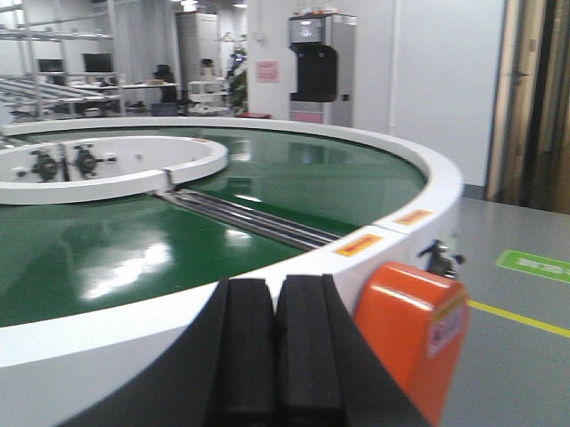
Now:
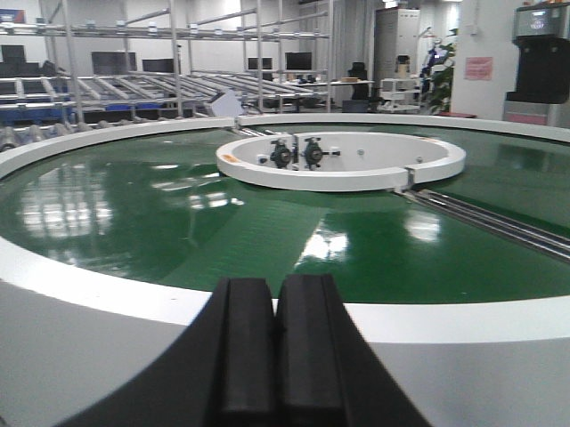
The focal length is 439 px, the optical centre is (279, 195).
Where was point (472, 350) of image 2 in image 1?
[140, 344]
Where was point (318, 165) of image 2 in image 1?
[93, 173]
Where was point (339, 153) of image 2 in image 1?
[115, 159]
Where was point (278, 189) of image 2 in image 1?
[21, 206]
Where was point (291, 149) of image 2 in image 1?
[58, 159]
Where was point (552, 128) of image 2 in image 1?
[309, 124]
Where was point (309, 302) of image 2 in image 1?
on the gripper
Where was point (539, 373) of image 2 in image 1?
hidden
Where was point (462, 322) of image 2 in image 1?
[139, 318]
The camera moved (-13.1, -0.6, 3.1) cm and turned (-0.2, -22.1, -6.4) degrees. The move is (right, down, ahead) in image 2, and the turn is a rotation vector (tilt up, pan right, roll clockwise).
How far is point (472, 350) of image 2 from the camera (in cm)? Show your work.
Match in image 1: (140, 344)
Lens distortion: small
Without the rotation = (140, 344) rotated by (0.2, 22.1, 6.4) degrees = (299, 329)
Parallax in x = 299 - 472 = -173 px
Pixels from centre = 299 - 279 = 20 px
Depth = (focal length · move right - pixels from centre · move ahead) / parallax = (439 · (-13.1) - 20 · 3.1) / (-173) = (-5750.9 - 62) / (-173) = -5812.9 / (-173) = 33.6 cm
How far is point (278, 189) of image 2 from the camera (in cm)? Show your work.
Match in image 1: (21, 206)
Lens distortion: small
Without the rotation = (21, 206) rotated by (0.2, 22.1, 6.4) degrees = (215, 187)
Parallax in x = 215 - 278 = -63 px
Pixels from centre = 215 - 279 = -64 px
Depth = (focal length · move right - pixels from centre · move ahead) / parallax = (439 · (-13.1) - (-64) · 3.1) / (-63) = (-5750.9 - (-198.4)) / (-63) = -5552.5 / (-63) = 88.1 cm
